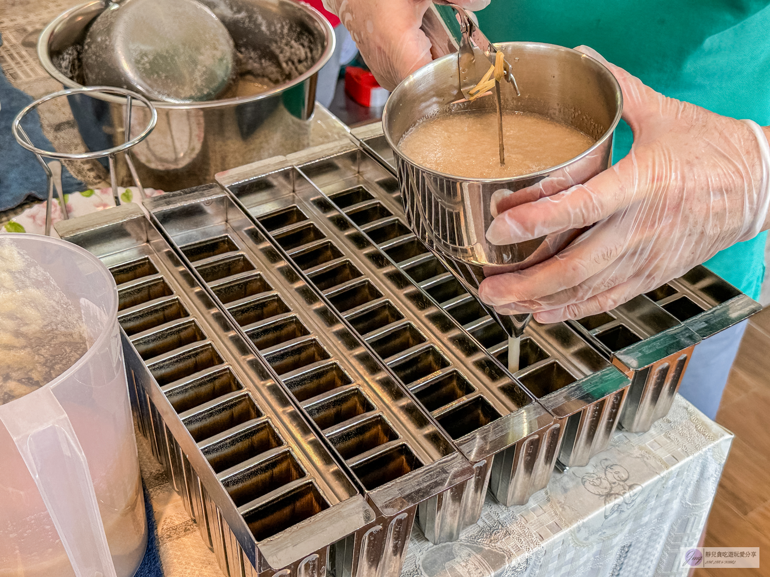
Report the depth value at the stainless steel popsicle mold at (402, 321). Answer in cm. ~68.4 centimeters.
